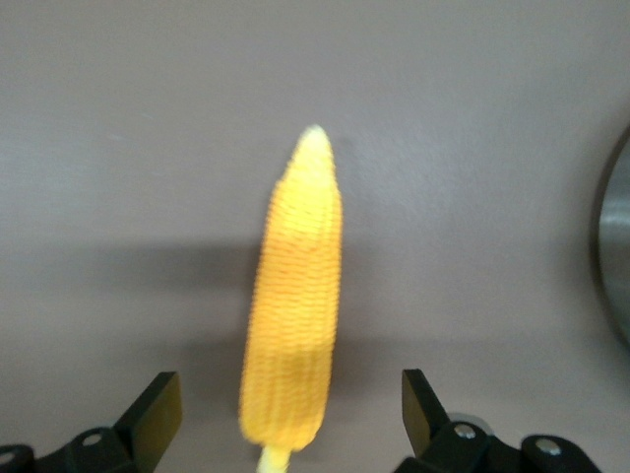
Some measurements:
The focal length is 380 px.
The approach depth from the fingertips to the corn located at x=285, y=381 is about 4 centimetres.
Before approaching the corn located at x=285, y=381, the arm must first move 1 centimetre left and 2 centimetres down.
